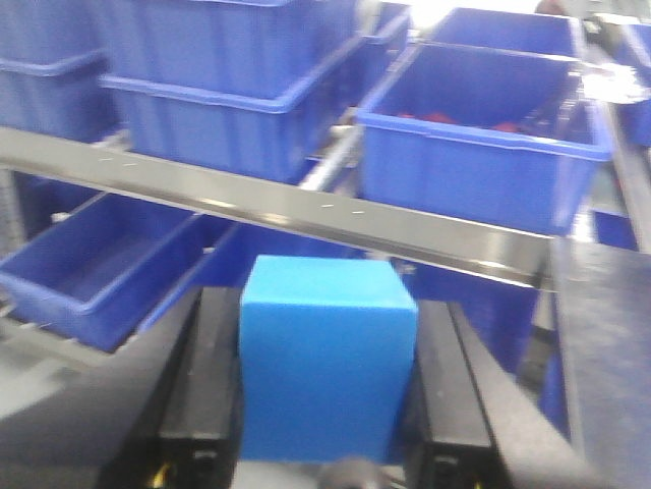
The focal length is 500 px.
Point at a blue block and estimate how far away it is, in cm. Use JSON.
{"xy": [328, 361], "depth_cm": 9.9}
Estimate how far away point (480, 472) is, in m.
0.076
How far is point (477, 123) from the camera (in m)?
1.119
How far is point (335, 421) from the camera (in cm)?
10.7
